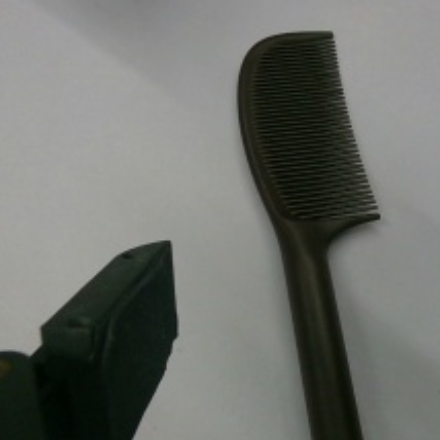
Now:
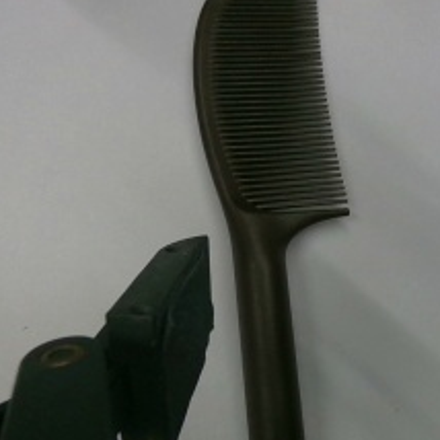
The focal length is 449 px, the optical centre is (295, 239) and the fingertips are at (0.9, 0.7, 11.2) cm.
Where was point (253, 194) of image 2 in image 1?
[295, 204]
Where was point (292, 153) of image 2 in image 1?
[326, 170]
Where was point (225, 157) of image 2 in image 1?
[267, 174]
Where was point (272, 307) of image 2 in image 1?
[321, 306]
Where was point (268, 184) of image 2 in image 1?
[306, 195]
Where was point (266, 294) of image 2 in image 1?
[314, 290]
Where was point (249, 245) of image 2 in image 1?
[296, 251]
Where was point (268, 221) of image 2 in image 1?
[309, 228]
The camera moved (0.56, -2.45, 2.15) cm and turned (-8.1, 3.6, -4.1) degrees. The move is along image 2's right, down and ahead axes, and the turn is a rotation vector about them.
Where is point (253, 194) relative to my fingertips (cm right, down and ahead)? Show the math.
Match in image 1: (295, 204)
Lens distortion: small
With the camera's turn undone = (295, 204) rotated by (8.1, -3.6, 4.1) degrees = (271, 138)
Parallax in y = 138 - 194 = -56 px
Pixels from centre = 138 - 239 = -101 px
Depth = (focal length × move down - pixels from centre × move ahead) / parallax = (449 × (-2.45) - (-101) × 2.15) / (-56) = (-1100.05 - (-217.15)) / (-56) = -882.9 / (-56) = 15.8 cm
Right of the camera = (x - centre x) × depth / focal length = (253 - 295) × 15.8 / 449 = -1.5 cm
Down from the camera = (y - centre y) × depth / focal length = (194 - 239) × 15.8 / 449 = -1.6 cm
Offset = (right, down, depth) - fingertips = (-1.5, -1.6, 15.8) - (0.9, 0.7, 11.2) = (-2.4, -2.3, 4.6) cm
Between the fingers? no
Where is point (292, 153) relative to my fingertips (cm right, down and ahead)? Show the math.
Match in image 1: (326, 170)
Lens distortion: small
With the camera's turn undone = (326, 170) rotated by (8.1, -3.6, 4.1) degrees = (306, 105)
Parallax in y = 105 - 153 = -48 px
Pixels from centre = 105 - 239 = -134 px
Depth = (focal length × move down - pixels from centre × move ahead) / parallax = (449 × (-2.45) - (-134) × 2.15) / (-48) = (-1100.05 - (-288.1)) / (-48) = -811.95 / (-48) = 16.9 cm
Right of the camera = (x - centre x) × depth / focal length = (292 - 295) × 16.9 / 449 = -0.1 cm
Down from the camera = (y - centre y) × depth / focal length = (153 - 239) × 16.9 / 449 = -3.2 cm
Offset = (right, down, depth) - fingertips = (-0.1, -3.2, 16.9) - (0.9, 0.7, 11.2) = (-1.0, -3.9, 5.7) cm
Between the fingers? no
